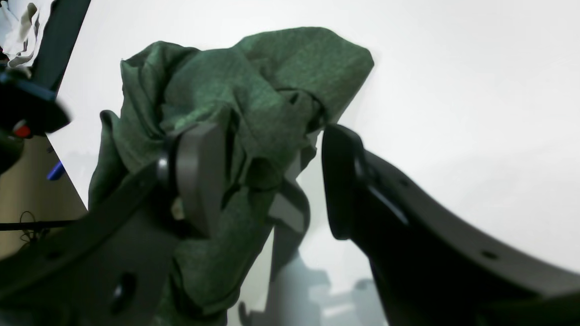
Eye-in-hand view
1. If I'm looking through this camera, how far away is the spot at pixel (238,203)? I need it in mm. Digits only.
159
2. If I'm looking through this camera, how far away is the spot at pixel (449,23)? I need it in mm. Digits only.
151
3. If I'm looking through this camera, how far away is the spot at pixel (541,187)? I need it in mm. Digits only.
124
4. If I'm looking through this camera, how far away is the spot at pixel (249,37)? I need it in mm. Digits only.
208
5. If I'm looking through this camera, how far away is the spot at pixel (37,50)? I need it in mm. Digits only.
484
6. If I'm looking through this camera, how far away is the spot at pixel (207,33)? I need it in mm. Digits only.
252
